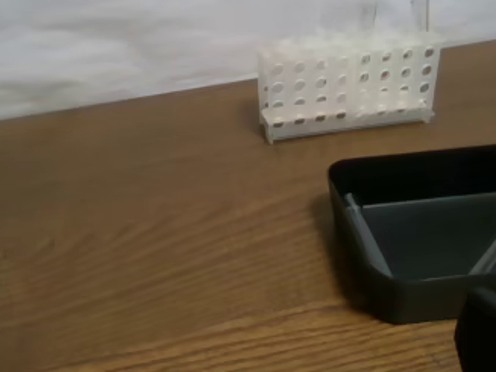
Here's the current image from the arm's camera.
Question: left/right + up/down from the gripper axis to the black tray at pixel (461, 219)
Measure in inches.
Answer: right by 7 in, then down by 6 in

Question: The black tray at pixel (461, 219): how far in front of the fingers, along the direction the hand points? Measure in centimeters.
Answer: 25 cm

